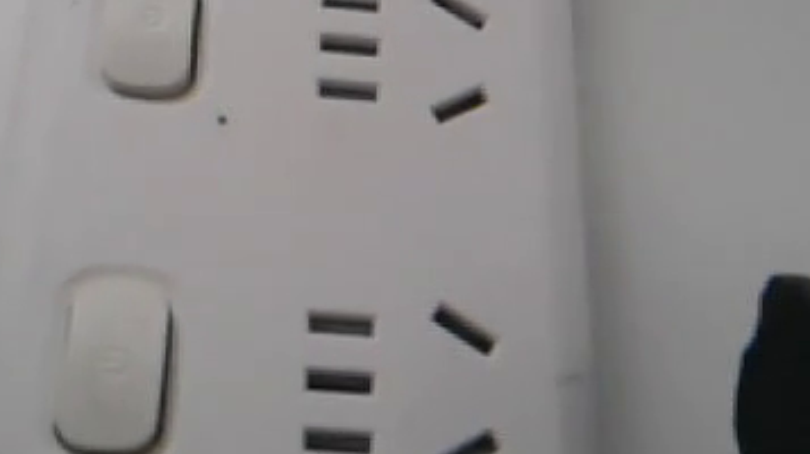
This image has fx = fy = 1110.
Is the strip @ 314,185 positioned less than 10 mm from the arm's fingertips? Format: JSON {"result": false}
